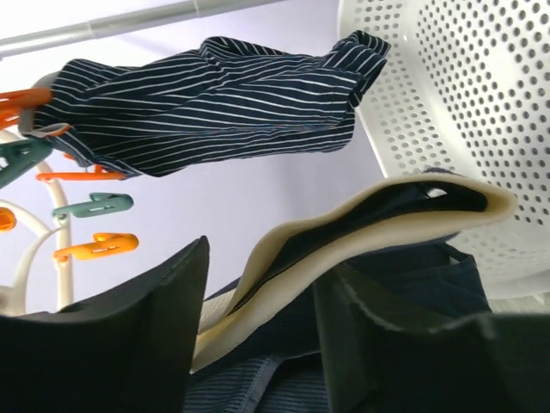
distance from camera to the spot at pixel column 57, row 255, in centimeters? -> About 29cm
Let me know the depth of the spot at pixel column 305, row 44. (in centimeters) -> About 68cm
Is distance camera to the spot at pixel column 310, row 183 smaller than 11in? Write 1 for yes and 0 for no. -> 0
